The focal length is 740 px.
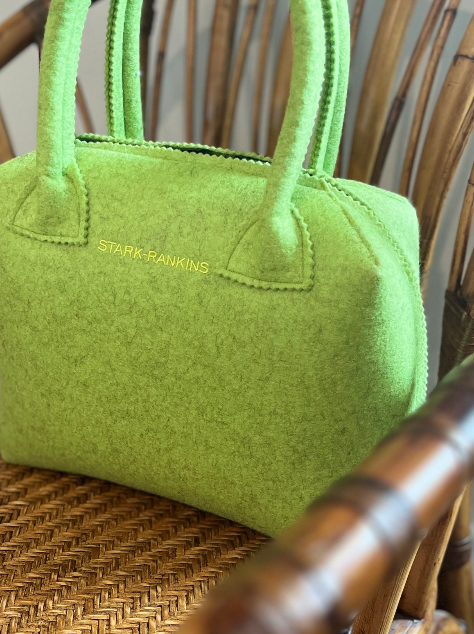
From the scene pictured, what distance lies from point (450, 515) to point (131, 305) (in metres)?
0.25

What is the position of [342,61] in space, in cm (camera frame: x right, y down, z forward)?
(7, -17, 50)

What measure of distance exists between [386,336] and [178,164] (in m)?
0.19

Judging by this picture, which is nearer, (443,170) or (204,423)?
(204,423)

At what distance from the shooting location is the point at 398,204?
0.50 m

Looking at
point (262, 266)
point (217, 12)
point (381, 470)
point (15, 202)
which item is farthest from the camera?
point (217, 12)

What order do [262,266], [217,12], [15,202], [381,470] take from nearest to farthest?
[381,470]
[262,266]
[15,202]
[217,12]

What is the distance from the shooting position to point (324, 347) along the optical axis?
46 centimetres

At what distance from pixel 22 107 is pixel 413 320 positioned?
70 centimetres

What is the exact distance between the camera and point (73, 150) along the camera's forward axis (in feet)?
1.75

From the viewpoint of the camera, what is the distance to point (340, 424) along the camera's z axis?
477 millimetres

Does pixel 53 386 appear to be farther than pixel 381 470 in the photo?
Yes

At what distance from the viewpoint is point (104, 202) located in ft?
1.70

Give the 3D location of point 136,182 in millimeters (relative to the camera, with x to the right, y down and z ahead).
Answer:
(-69, -92, 514)

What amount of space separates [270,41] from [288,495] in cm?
53

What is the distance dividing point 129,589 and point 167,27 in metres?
0.54

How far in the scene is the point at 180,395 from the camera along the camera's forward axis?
51 centimetres

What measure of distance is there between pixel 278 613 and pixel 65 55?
0.43m

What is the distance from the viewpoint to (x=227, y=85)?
81 centimetres

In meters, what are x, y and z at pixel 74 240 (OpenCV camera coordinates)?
(-0.11, -0.05, 0.53)

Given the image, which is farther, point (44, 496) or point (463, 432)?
point (44, 496)

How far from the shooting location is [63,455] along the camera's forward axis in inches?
23.3

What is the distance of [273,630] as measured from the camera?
208 mm
